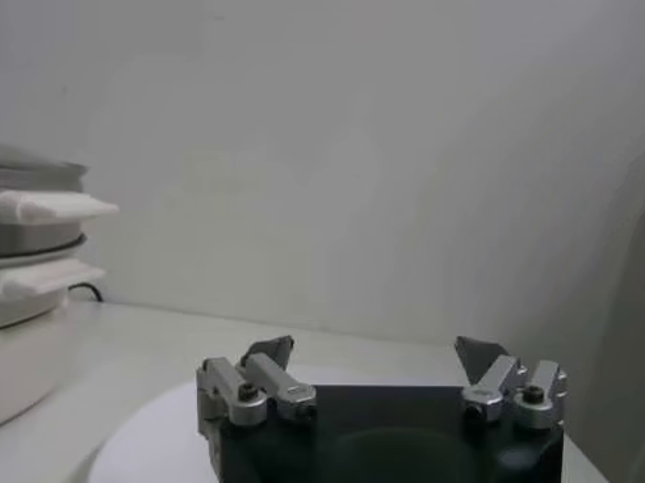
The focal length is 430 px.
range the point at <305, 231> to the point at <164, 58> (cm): 33
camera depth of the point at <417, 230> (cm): 67
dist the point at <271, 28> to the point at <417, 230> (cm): 38
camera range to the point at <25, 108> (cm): 69
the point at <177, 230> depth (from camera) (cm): 69
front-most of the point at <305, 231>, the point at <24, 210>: point at <24, 210>
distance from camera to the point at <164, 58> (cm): 66
